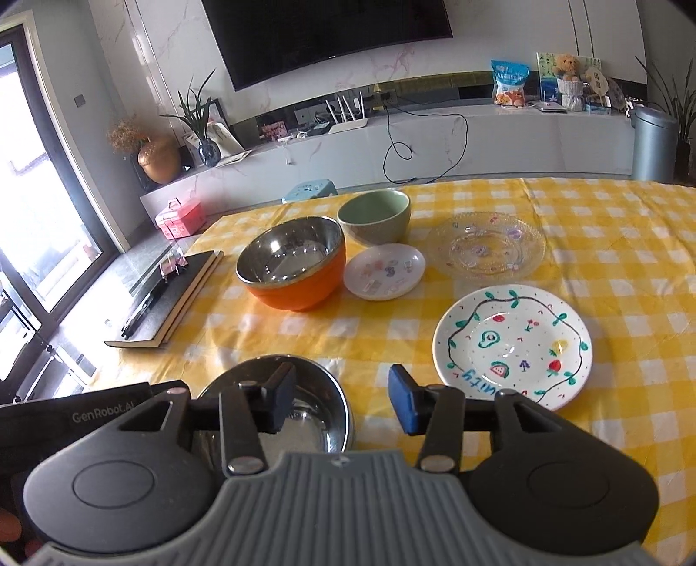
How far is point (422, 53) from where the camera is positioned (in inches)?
50.50

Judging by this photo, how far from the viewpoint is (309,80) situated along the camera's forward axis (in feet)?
4.968

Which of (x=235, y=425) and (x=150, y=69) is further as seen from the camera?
(x=150, y=69)

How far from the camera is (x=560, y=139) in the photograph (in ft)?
3.803

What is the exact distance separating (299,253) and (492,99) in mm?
1603

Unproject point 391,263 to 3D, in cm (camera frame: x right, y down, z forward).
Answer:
(6.0, -3.7, 39.5)

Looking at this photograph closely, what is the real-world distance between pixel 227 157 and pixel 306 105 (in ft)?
1.922

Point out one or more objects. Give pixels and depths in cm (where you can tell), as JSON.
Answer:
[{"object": "painted white plate", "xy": [513, 344], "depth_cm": 25.7}, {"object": "green bowl", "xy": [374, 218]}, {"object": "small white plate", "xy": [385, 270], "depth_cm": 38.9}, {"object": "clear glass plate", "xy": [485, 244]}, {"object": "shallow steel bowl", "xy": [313, 418]}, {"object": "black notebook", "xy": [174, 296], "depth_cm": 44.8}]

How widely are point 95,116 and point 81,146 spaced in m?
0.270

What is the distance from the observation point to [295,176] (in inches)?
65.77

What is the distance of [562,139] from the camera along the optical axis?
1.154 m

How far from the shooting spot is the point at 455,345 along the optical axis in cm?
27.6

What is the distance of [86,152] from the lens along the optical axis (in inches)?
65.92

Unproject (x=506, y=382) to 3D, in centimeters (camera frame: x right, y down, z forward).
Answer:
(13.2, 7.3, 23.4)

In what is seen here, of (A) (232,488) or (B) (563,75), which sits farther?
(B) (563,75)

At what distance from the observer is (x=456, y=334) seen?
0.284m

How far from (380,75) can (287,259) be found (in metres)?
1.525

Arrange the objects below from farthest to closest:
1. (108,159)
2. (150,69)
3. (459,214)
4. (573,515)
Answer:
(108,159)
(150,69)
(459,214)
(573,515)
